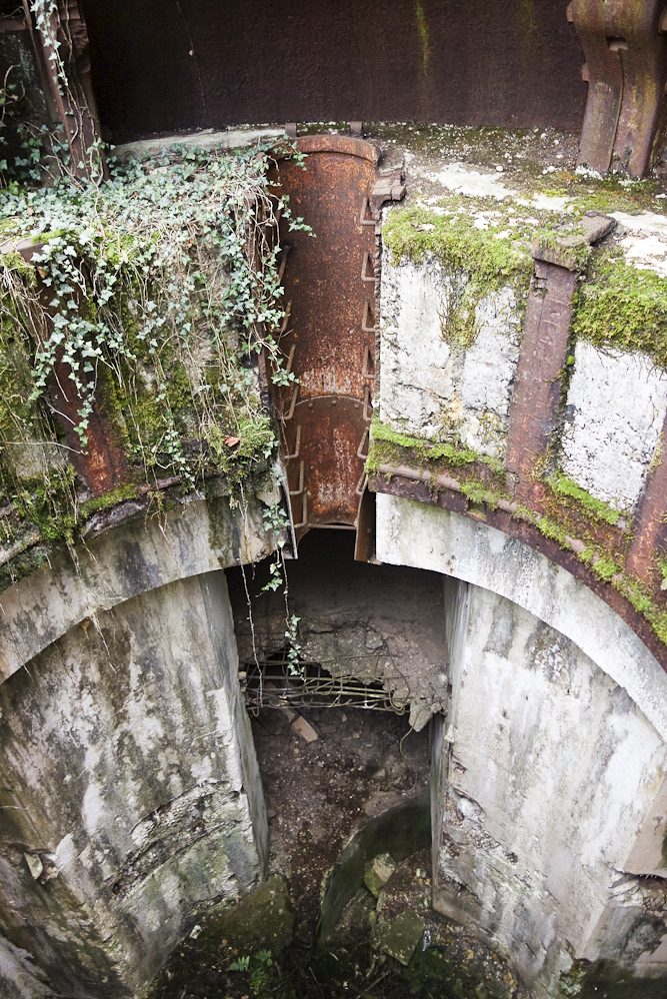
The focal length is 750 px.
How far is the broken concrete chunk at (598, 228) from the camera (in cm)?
413.7
